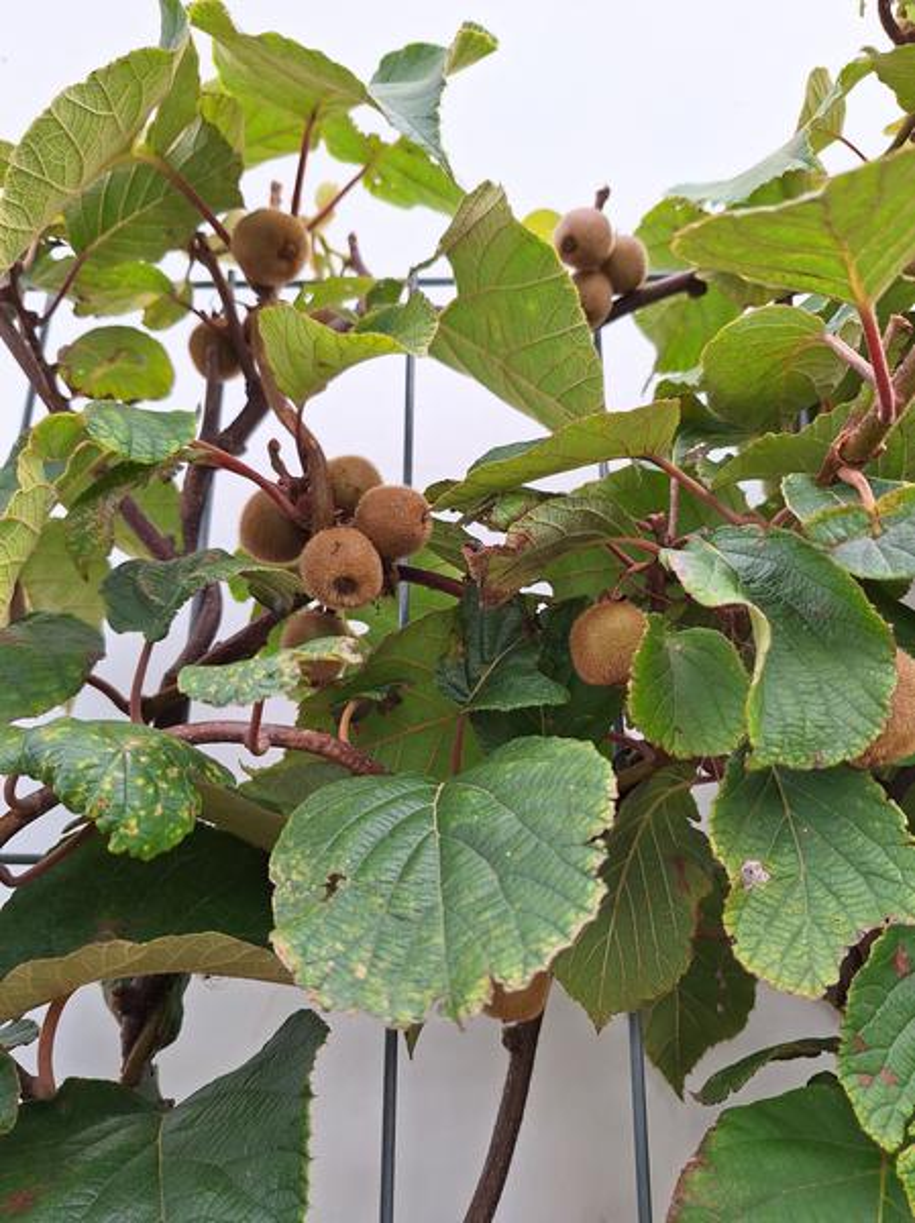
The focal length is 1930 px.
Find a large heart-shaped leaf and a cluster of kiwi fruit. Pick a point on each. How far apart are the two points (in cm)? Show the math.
Large heart-shaped leaf: pixel (443, 881), depth ≈ 86.4 cm
Cluster of kiwi fruit: pixel (600, 259), depth ≈ 128.3 cm
Gap across the image ≈ 36.9 cm
Depth gap = 128.3 − 86.4 = 41.9 cm
Total distance = √(gap across the image² + depth gap²) = √(36.9² + 41.9²) = 55.8 cm
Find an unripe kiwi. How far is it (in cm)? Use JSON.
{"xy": [606, 641], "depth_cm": 96.5}
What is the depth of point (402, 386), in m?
1.665
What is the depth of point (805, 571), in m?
0.921
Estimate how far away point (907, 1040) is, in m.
0.920
